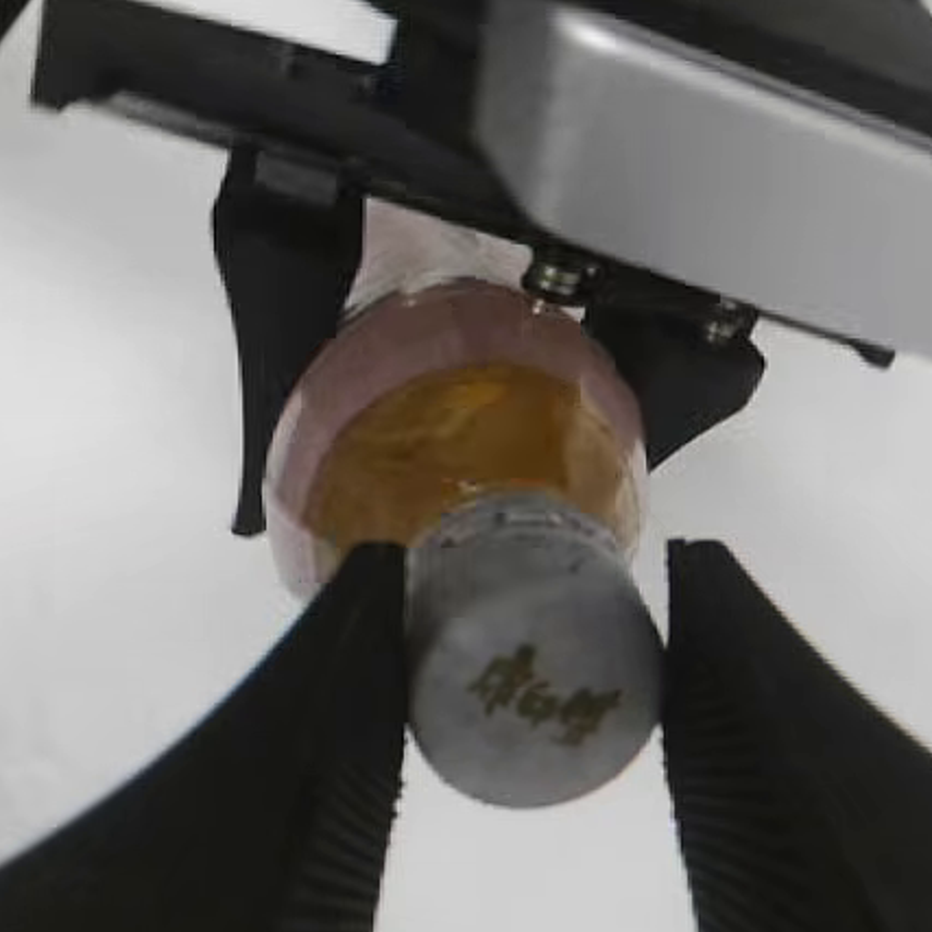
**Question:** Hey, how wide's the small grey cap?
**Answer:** ~1.0 inches.

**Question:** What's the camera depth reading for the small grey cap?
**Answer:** ~4.3 inches.

